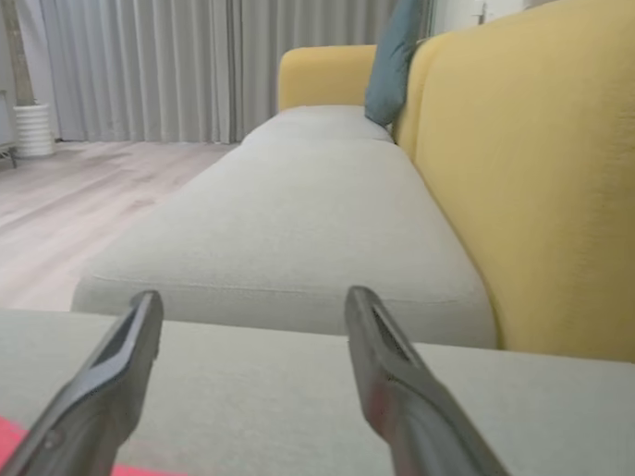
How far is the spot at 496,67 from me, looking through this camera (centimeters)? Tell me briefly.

Depth: 76 centimeters.

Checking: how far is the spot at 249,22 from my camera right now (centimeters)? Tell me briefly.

347 centimeters, roughly.

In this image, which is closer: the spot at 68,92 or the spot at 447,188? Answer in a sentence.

The spot at 447,188 is closest.

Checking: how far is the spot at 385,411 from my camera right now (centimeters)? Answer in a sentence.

Its depth is about 8 centimeters.

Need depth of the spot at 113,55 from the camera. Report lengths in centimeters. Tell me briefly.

Roughly 358 centimeters from the viewpoint.

